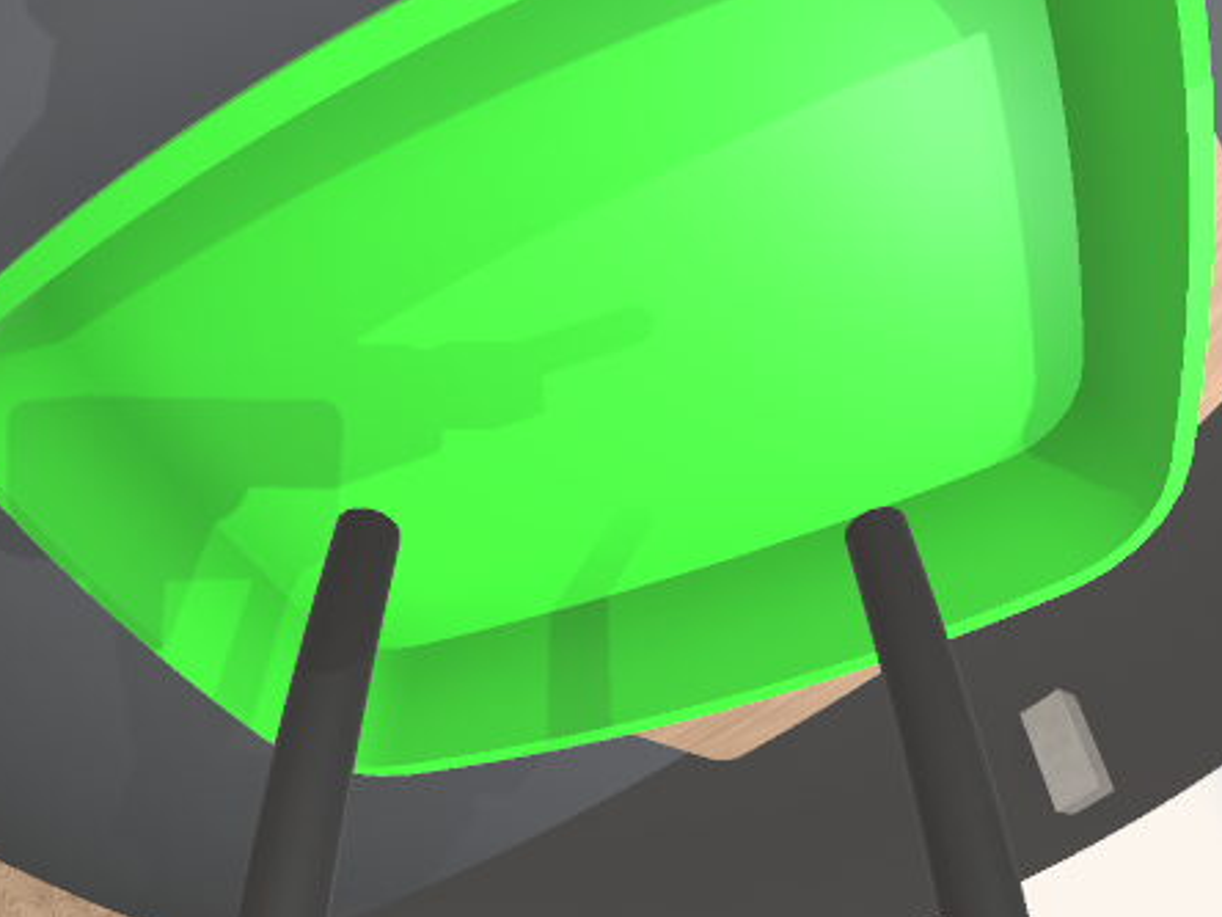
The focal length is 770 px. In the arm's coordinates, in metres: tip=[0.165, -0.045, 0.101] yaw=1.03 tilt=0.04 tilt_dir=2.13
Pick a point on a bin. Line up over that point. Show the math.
Bin: at (648, 293)
Going straight down, the gripper lands at: (607, 287)
Gap right in the picture: about 0.010 m
Gap up in the picture: about -0.002 m
Picture right, in the arm's axes = (cos(yaw), sin(yaw)) = (cos(1.03), sin(1.03)) = (0.515, 0.857)
Picture up, in the arm's axes = (-sin(yaw), cos(yaw)) = (-0.857, 0.515)
Move = gap right * picture right + gap up * picture up = 0.010 * (0.515, 0.857) + (-0.002) * (-0.857, 0.515) = (0.007, 0.008) m
New position = tip + move = (0.165, -0.045) + (0.007, 0.008) = (0.172, -0.037) m
Distance to move = sqrt(0.007^2 + 0.008^2) = 0.011 m
Already lined up (within 0.02 m)? 0.011 < 0.02, so yes
